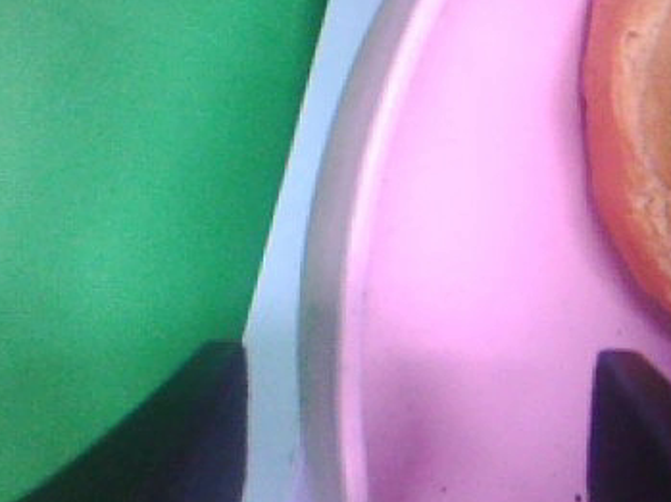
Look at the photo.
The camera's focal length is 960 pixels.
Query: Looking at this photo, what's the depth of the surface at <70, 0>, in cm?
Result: It's about 17.6 cm away.
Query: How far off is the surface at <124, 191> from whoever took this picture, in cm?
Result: Around 18.6 cm.
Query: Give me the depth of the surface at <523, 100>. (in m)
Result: Looks like 0.170 m.
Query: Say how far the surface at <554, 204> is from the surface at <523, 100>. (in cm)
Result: Best guess: 2.1 cm.
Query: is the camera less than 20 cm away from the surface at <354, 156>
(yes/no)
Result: Yes
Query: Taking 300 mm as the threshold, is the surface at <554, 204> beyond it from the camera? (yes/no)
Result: No
